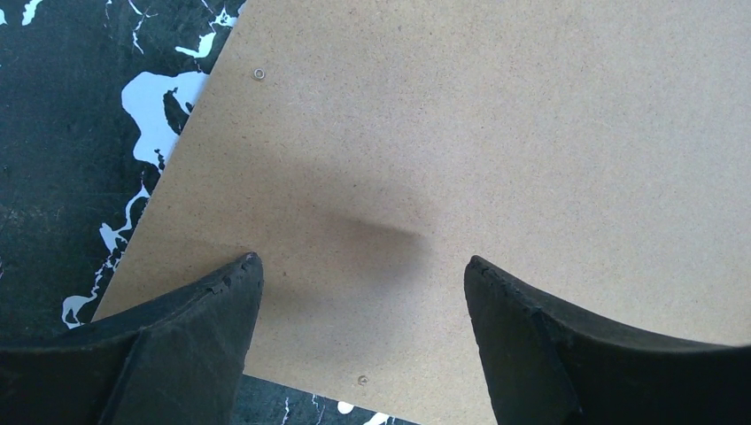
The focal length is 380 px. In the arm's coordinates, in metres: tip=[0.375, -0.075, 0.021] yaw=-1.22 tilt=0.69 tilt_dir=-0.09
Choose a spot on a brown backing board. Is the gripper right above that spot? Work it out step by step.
Brown backing board: pixel (517, 132)
Going straight down, the gripper lands at: (353, 251)
Gap right in the picture ≈ 0.076 m
Gap up in the picture ≈ 0.048 m
Picture right, in the arm's axes = (cos(yaw), sin(yaw)) = (cos(-1.22), sin(-1.22)) = (0.344, -0.939)
Picture up, in the arm's axes = (-sin(yaw), cos(yaw)) = (0.939, 0.344)
Move = gap right × picture right + gap up × picture up = 0.076 × (0.344, -0.939) + 0.048 × (0.939, 0.344) = (0.071, -0.055) m
Goal = tip + move = (0.375, -0.075) + (0.071, -0.055) = (0.446, -0.130) m
Length of the move = √(0.071² + (-0.055)²) = 0.090 m
Lined up (within 0.02 m)? 0.090 ≥ 0.02, so no
